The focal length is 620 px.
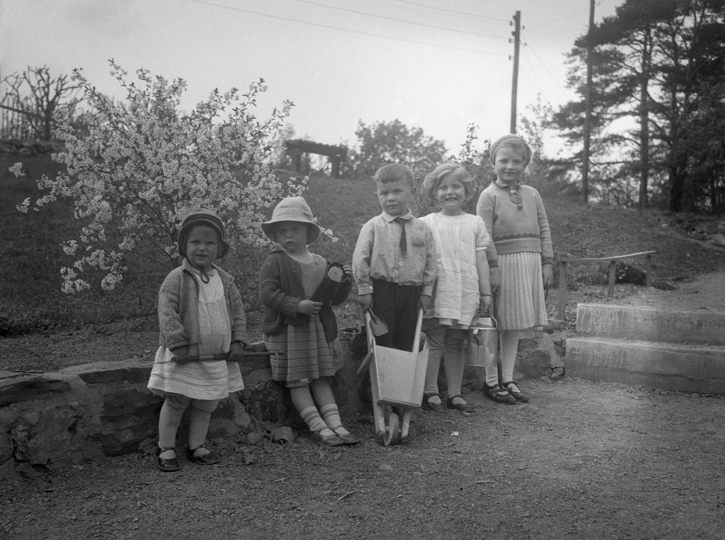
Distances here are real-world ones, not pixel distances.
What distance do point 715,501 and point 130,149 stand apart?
14.1 feet

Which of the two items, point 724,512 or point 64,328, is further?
point 64,328

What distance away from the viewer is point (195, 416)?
3013 millimetres

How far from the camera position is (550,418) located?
378cm

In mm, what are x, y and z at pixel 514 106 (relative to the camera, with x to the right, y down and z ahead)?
(4420, -4754, 17953)

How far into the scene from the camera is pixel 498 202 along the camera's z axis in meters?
4.22

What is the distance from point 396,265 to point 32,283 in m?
4.17

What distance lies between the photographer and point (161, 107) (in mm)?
4809

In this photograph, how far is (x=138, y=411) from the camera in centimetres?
301

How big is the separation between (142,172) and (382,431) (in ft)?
9.13

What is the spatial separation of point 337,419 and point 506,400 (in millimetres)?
1305

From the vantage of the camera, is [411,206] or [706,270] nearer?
[411,206]

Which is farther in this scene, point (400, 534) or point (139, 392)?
point (139, 392)

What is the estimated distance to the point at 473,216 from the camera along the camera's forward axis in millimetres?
3997

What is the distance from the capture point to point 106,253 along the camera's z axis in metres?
6.80

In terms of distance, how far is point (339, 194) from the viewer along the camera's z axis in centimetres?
1125

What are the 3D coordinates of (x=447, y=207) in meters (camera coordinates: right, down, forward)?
(0.56, -0.41, 4.03)

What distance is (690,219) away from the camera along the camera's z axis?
638 inches

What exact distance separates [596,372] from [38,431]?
12.4 feet

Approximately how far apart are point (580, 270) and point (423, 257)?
6066mm

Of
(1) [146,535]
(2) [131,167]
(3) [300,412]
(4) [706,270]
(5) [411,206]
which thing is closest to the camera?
(1) [146,535]

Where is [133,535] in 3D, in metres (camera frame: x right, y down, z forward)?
(-0.82, 0.95, 2.21)

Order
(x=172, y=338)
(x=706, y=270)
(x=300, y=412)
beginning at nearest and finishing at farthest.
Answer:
(x=172, y=338) → (x=300, y=412) → (x=706, y=270)
